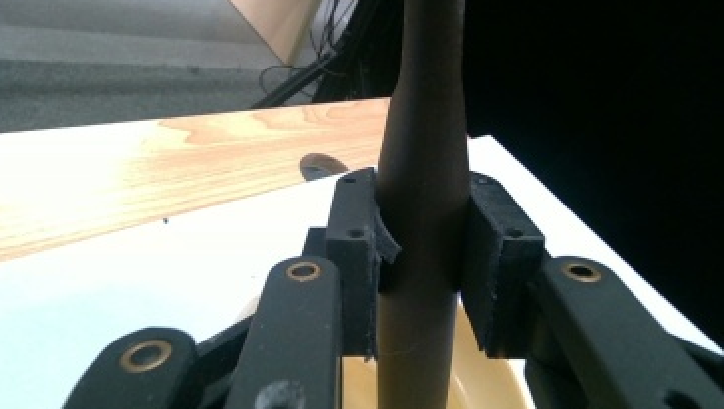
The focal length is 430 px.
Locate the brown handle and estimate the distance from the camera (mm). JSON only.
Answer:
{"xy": [424, 179], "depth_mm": 87}

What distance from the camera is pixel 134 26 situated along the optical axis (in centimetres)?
154.3

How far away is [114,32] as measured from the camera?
4.828 ft

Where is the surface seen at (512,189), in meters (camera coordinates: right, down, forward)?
(0.157, -0.016, 0.447)

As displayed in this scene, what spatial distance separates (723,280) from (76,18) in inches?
77.63

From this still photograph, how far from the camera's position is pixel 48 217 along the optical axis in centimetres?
23.2

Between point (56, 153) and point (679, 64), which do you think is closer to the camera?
point (56, 153)

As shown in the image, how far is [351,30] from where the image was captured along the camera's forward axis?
4.611 ft

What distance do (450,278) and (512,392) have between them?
66mm

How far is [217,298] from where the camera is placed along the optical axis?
222mm

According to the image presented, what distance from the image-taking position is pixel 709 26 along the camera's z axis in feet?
2.804

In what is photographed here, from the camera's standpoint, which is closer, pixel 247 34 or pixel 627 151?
pixel 627 151

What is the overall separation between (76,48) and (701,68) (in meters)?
1.668

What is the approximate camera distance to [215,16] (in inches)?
72.63

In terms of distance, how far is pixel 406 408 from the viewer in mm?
106

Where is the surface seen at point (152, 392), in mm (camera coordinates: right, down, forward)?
(-25, 22, 51)

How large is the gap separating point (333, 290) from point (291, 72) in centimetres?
185.1

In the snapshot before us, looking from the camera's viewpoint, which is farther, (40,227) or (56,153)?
(56,153)
